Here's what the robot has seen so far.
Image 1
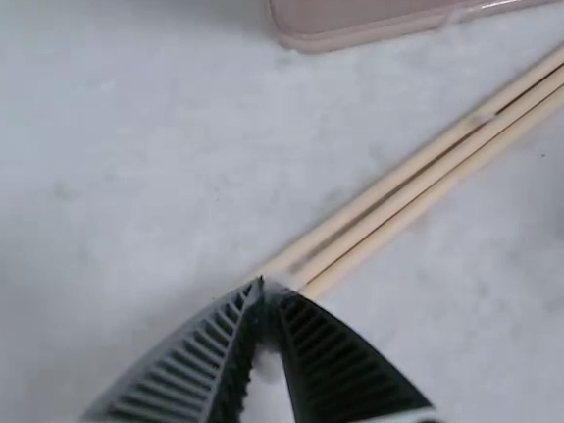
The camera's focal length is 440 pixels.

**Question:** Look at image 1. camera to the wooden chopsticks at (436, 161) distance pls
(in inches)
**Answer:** 6.0 in

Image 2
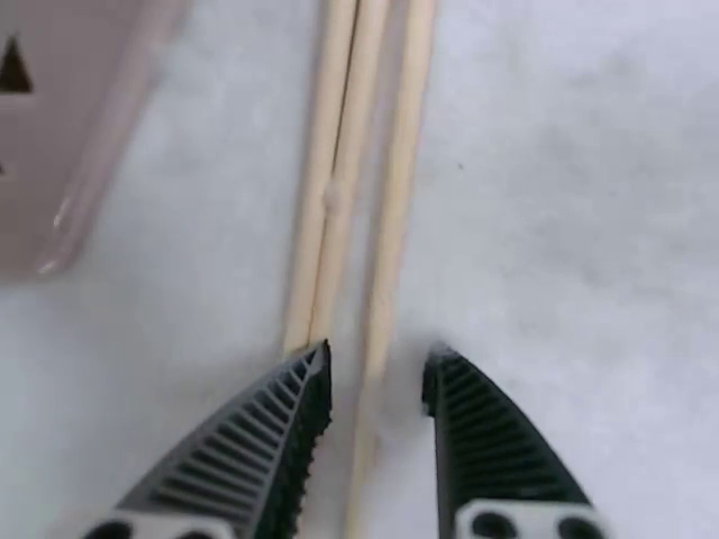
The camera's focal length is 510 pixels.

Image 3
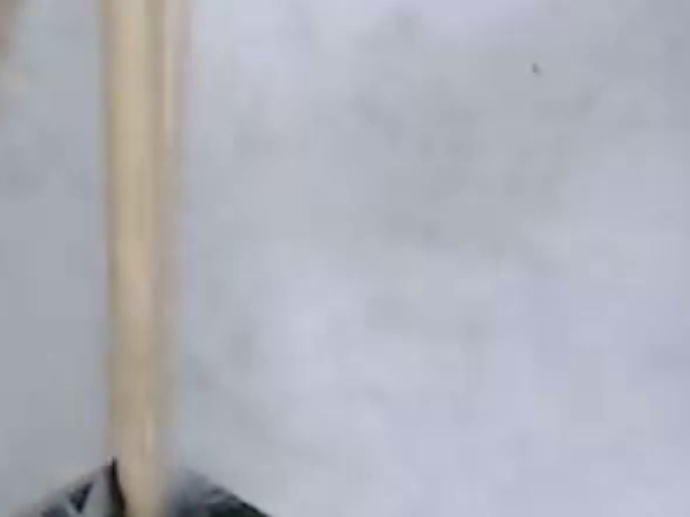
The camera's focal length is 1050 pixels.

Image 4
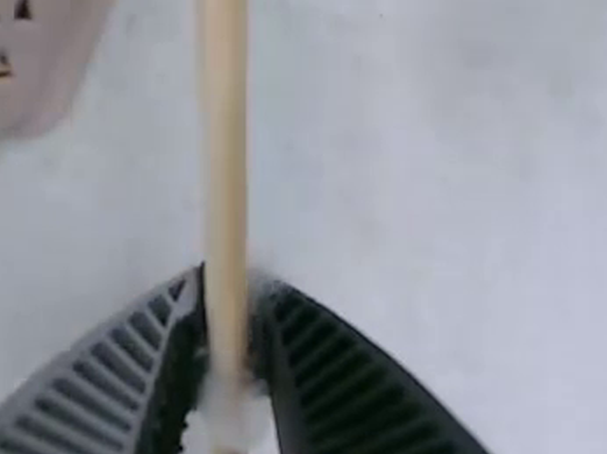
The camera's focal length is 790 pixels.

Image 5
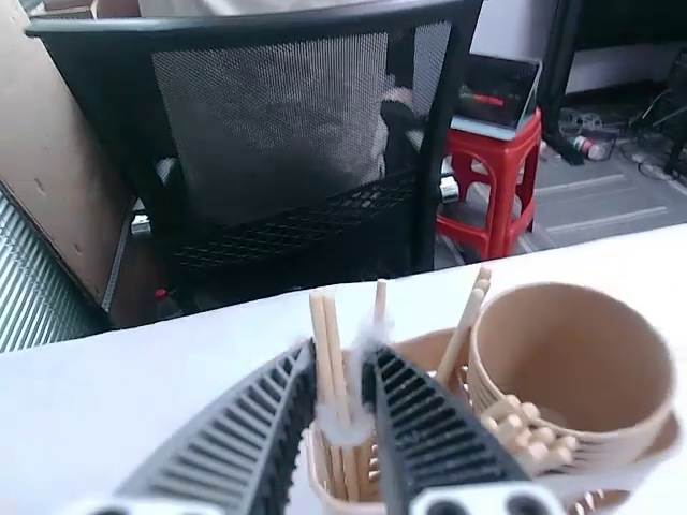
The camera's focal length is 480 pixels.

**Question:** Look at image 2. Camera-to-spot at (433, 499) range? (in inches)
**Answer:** 5.3 in

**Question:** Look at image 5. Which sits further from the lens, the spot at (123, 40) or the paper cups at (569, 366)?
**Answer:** the spot at (123, 40)

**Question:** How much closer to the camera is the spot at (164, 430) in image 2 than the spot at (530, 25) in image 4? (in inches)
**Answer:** 2.0 in

